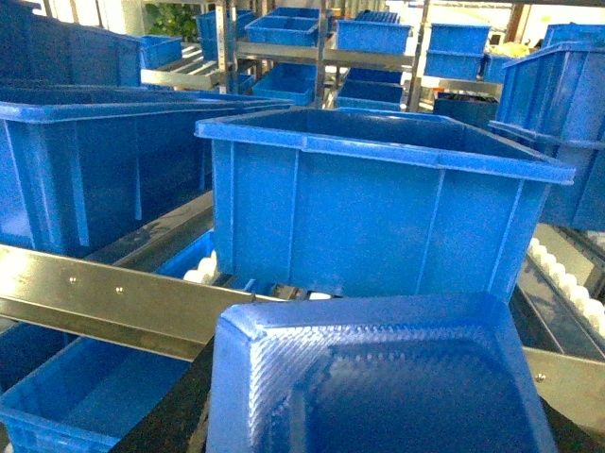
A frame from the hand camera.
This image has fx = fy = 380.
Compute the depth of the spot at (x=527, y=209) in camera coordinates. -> 33.6 centimetres
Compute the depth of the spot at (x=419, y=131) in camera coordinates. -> 75.8 centimetres
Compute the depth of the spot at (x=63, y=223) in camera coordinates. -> 41.2 centimetres
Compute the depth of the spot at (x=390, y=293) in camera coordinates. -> 39.4 centimetres
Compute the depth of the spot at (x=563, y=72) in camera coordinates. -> 67.3 centimetres
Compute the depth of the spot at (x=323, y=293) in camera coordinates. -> 41.4 centimetres
